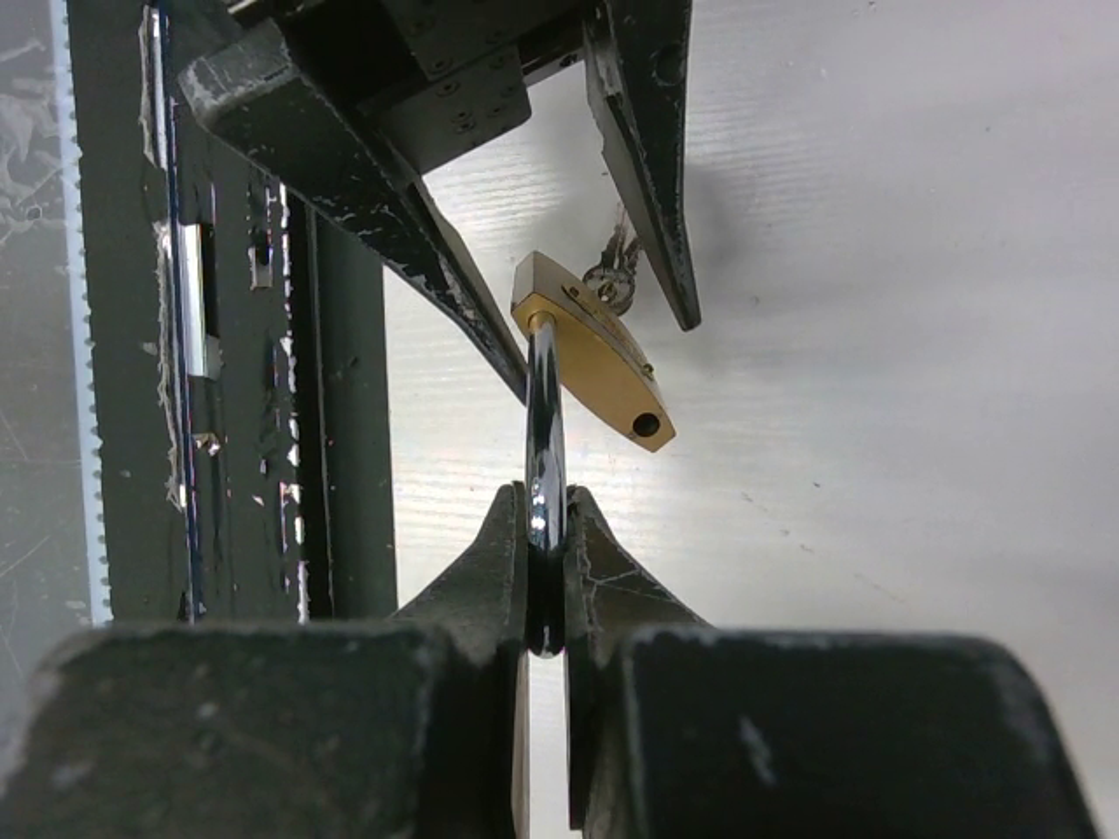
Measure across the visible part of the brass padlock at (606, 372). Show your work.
True size ≈ 6.4 cm
Opposite edges: (520, 264), (663, 443)
Size in the image = √((663 - 520)² + (443 - 264)²) = 229 px
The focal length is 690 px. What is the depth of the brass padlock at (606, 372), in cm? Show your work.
Distance from the camera = focal length · true size / size in the image = 690 · 6.4 / 229 = 19.3 cm
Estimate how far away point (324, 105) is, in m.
0.126
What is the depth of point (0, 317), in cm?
34.5
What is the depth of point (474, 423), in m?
0.282
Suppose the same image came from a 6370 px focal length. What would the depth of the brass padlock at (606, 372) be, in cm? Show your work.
Distance from the camera = focal length · true size / size in the image = 6370 · 6.4 / 229 = 178.0 cm
